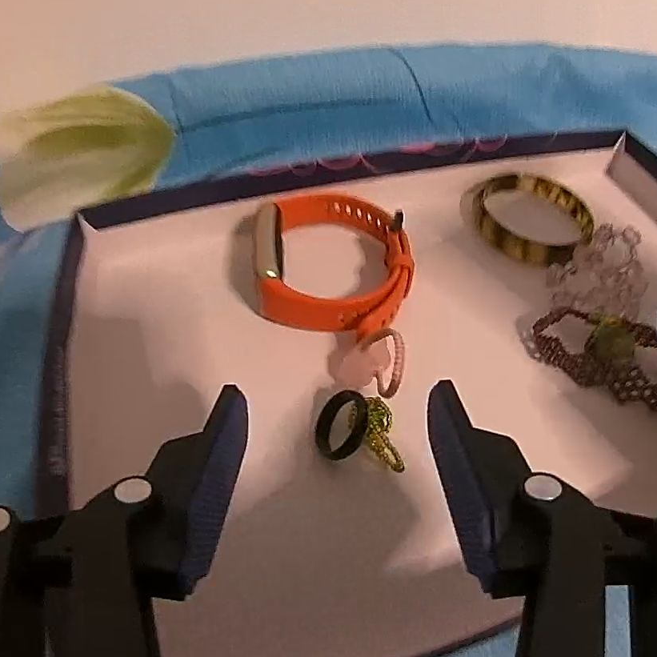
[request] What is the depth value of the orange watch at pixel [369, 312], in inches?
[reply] 6.6 inches
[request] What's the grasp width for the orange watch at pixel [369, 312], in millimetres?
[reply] 58 millimetres
